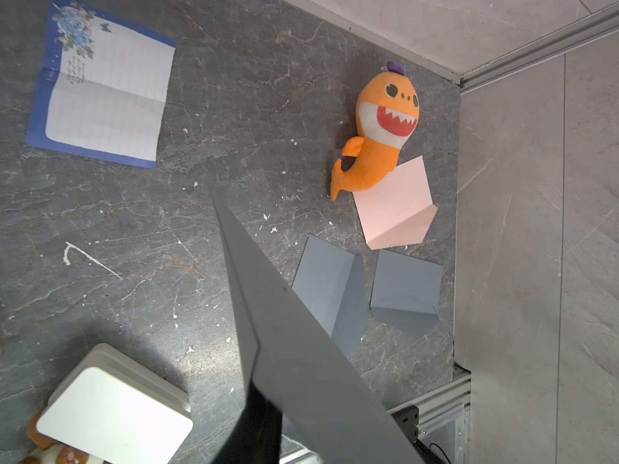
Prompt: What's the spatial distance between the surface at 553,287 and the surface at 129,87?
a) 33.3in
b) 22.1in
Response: a) 33.3in

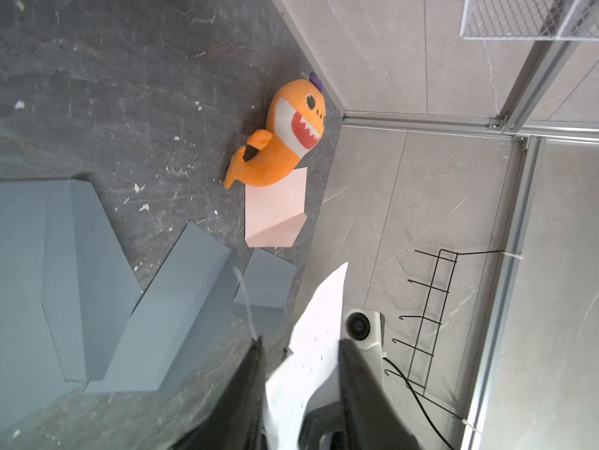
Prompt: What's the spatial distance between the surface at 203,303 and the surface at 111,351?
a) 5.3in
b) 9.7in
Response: a) 5.3in

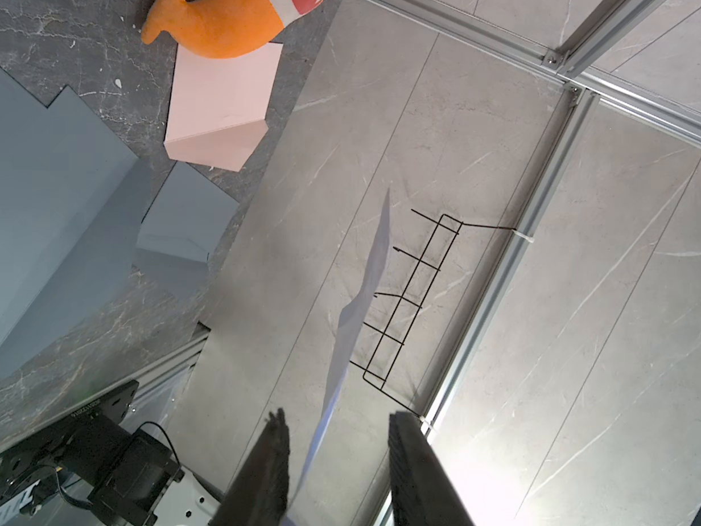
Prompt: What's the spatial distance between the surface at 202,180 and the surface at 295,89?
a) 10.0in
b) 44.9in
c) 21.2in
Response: a) 10.0in

